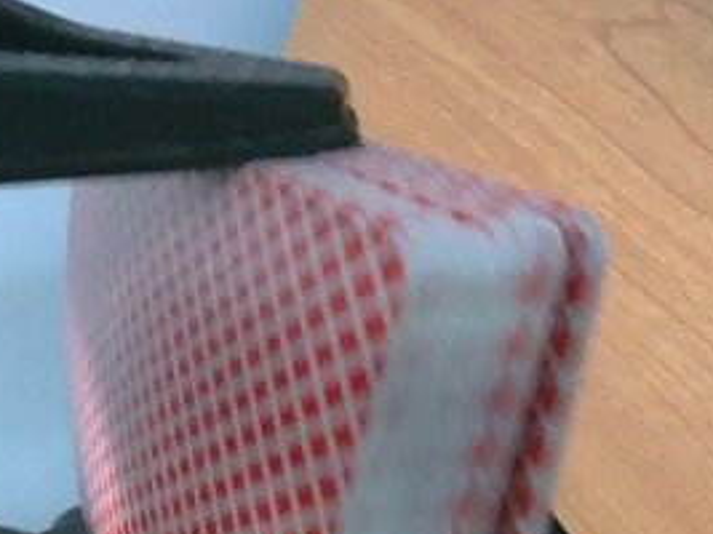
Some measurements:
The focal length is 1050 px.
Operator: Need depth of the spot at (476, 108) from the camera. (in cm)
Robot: Around 36.2 centimetres
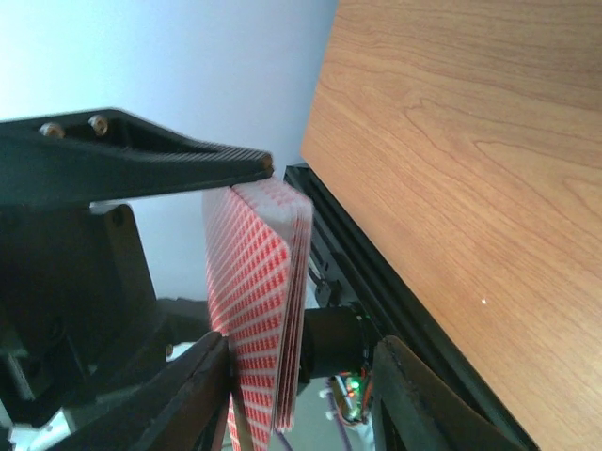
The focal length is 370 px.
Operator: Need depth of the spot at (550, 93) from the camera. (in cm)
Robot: Around 19.5 centimetres
